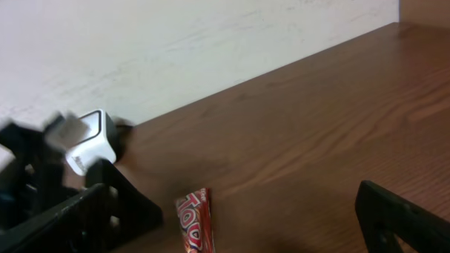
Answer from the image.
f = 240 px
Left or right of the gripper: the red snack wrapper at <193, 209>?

That's left.

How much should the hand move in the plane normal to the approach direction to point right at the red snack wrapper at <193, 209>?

It's 1.8 inches to the left and 5.9 inches down in the gripper's frame.

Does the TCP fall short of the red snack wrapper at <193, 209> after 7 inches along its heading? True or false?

false

